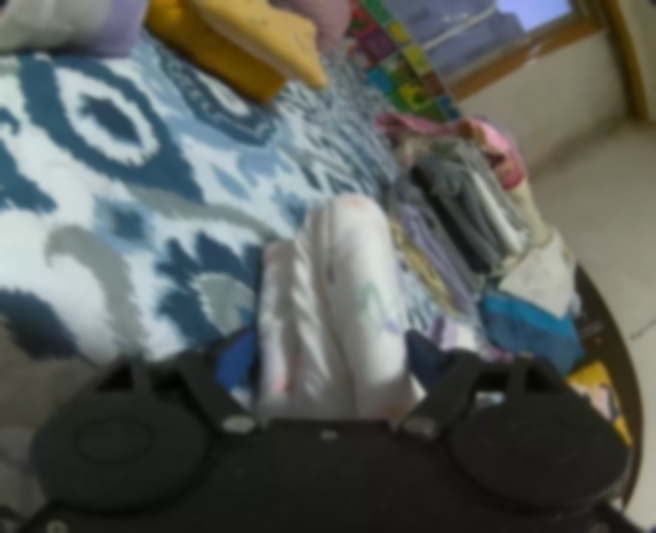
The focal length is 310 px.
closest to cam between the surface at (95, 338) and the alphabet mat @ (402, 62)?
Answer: the surface at (95, 338)
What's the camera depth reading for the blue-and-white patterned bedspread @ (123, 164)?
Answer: about 4.9 inches
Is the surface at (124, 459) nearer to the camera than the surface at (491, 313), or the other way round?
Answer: the surface at (124, 459)
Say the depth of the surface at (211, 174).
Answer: about 7.1 inches
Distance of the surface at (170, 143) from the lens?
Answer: about 6.3 inches
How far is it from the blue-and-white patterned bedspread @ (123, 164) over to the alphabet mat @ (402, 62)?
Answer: about 64.3 inches
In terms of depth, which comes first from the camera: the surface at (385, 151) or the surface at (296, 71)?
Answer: the surface at (296, 71)
